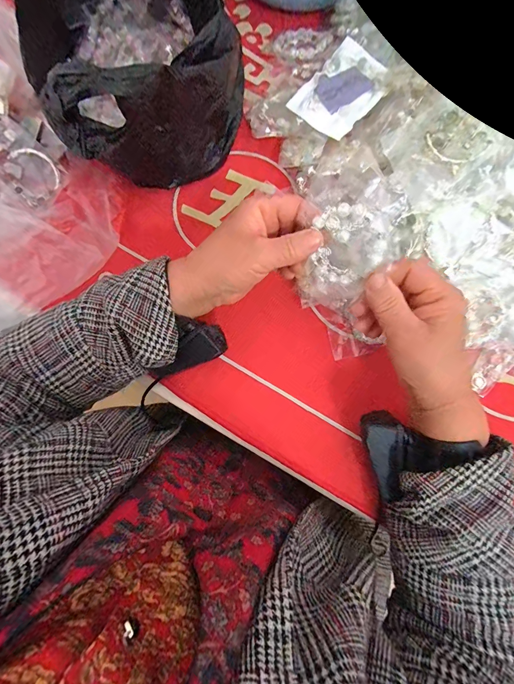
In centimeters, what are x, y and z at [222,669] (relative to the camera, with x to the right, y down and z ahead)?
(-1.5, 14.1, 13.5)

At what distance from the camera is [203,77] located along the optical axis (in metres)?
0.257

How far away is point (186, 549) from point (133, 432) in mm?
131

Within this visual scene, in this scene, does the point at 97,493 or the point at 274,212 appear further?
the point at 274,212

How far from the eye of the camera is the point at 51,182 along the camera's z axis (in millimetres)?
342

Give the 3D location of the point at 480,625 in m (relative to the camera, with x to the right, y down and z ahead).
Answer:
(0.154, 0.196, 0.215)

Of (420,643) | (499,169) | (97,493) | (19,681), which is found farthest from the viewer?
(499,169)

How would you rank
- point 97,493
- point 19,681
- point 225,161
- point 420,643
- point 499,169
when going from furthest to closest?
1. point 225,161
2. point 499,169
3. point 420,643
4. point 97,493
5. point 19,681

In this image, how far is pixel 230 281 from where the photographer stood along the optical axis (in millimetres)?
242

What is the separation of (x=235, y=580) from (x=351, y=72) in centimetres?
45.7

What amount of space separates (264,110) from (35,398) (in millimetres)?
371

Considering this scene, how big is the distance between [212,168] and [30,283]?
221 millimetres

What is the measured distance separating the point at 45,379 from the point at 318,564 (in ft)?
0.865

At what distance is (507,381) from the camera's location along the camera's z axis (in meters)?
0.307

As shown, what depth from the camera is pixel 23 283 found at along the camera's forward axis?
0.286 meters

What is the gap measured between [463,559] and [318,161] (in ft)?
1.215

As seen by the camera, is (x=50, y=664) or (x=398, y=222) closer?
(x=50, y=664)

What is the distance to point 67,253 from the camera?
0.956 feet

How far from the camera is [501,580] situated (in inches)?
8.44

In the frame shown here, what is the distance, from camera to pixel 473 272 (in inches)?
11.38

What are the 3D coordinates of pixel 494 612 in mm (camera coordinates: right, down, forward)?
(162, 185, 214)

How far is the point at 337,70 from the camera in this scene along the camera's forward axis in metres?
0.327
